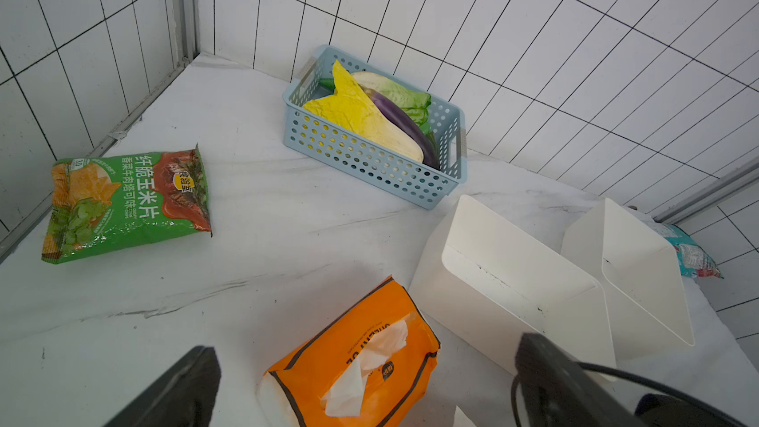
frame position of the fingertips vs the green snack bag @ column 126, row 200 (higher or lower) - lower
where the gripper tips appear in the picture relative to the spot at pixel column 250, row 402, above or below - above
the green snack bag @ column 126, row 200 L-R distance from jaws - left: 9 inches
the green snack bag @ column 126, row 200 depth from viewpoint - 12 inches
